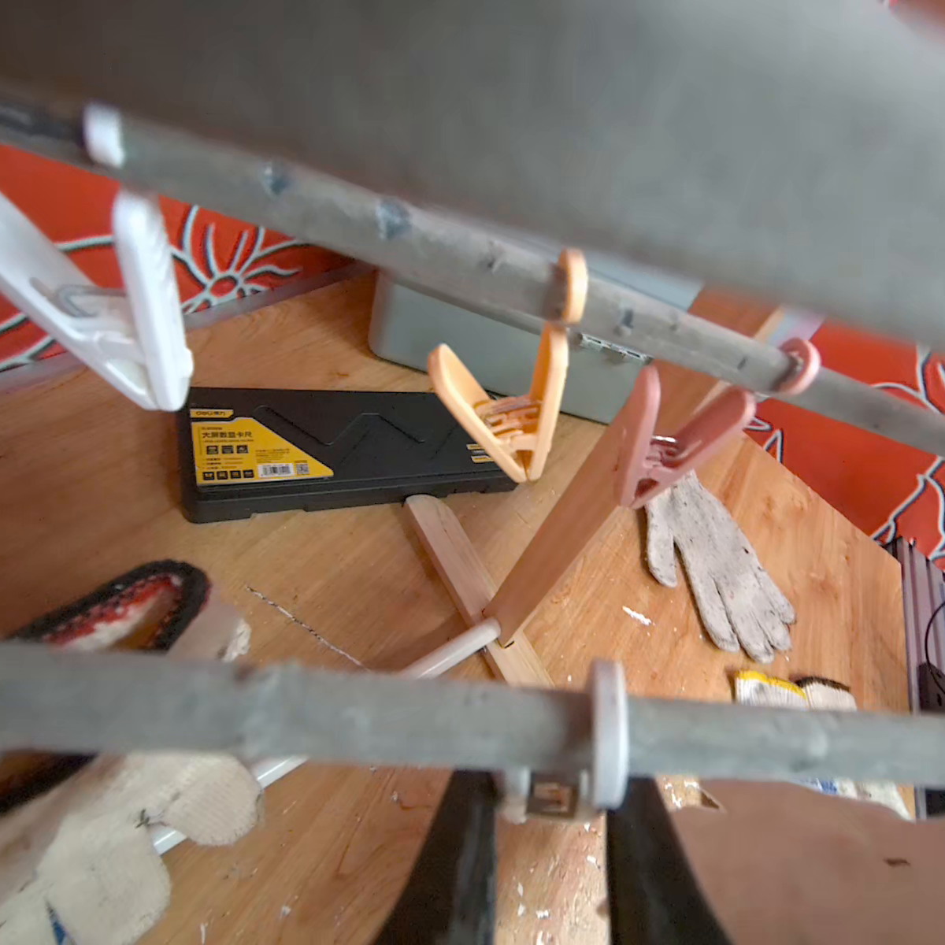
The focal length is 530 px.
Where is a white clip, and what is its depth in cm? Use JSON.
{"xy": [118, 329], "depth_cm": 10.3}
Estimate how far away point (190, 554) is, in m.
0.318
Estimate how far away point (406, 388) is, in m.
0.481
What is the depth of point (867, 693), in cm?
52.7
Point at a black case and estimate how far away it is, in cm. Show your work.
Location: (396, 450)
Edges: (338, 390), (350, 506)
Span in pixels = sqrt((350 - 338)^2 + (506 - 390)^2) = 117 px
True span ≈ 8.9 cm
Distance = focal length * true span / span in pixels = 530 * 8.9 / 117 = 40.3 cm
